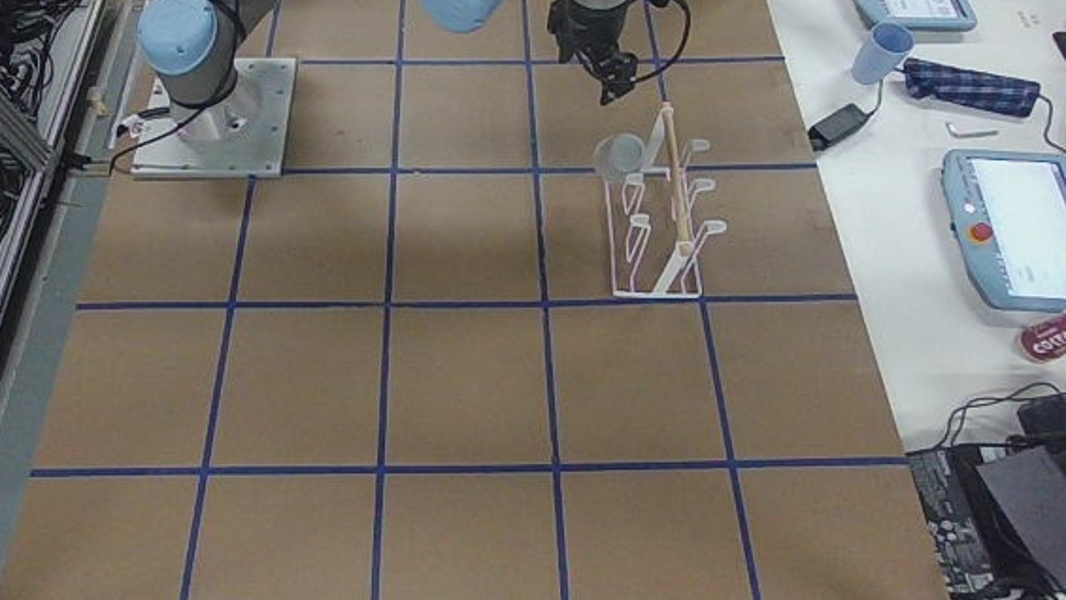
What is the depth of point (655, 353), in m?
1.019
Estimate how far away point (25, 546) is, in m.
0.900
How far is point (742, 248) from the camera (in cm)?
109.9
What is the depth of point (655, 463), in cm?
94.4
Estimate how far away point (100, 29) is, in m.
2.288
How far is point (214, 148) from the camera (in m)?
1.184
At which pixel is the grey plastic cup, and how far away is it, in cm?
(619, 155), 101.3 cm
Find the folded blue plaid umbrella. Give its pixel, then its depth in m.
(953, 83), 1.309 m
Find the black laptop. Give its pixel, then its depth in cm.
(1019, 489), 88.1 cm
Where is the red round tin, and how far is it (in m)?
(1042, 342), 1.050 m
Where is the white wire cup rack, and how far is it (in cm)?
(655, 234), 111.0 cm
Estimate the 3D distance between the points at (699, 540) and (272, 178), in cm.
83.4
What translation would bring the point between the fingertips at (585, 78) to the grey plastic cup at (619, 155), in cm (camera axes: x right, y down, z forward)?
5.7, 10.5, 4.1
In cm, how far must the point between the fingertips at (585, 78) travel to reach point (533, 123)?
25.9
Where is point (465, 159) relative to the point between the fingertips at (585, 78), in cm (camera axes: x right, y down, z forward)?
-16.7, 9.9, 21.6
